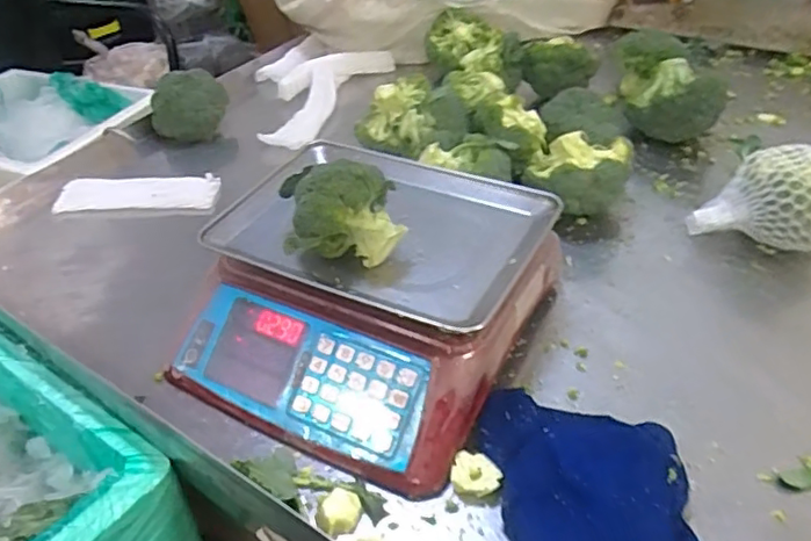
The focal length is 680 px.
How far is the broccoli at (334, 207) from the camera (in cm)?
67.9
